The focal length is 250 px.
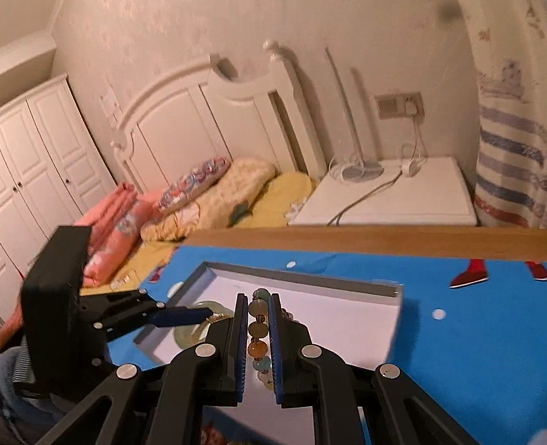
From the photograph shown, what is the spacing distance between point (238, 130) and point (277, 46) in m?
0.434

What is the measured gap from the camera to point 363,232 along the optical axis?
35.4 cm

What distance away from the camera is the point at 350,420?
0.045 m

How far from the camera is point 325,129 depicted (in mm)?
957

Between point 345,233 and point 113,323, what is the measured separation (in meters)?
0.321

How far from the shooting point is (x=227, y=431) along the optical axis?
0.560 feet

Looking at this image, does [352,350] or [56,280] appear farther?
[352,350]

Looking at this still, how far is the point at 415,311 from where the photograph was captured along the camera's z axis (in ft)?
0.707

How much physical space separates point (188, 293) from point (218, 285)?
0.160 ft

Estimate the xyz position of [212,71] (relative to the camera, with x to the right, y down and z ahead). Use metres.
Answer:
(-0.255, -0.674, 0.945)

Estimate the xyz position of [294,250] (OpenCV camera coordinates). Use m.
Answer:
(0.032, 0.042, 0.377)

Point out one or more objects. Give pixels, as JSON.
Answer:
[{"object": "bead bracelet", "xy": [258, 330]}]

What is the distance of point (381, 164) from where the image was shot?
87.1 cm

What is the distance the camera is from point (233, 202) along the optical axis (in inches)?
36.42

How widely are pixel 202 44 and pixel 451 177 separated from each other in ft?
3.758

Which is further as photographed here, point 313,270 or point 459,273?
point 313,270

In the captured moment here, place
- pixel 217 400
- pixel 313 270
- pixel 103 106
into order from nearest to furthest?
pixel 217 400, pixel 313 270, pixel 103 106

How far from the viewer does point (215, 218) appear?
0.874 meters
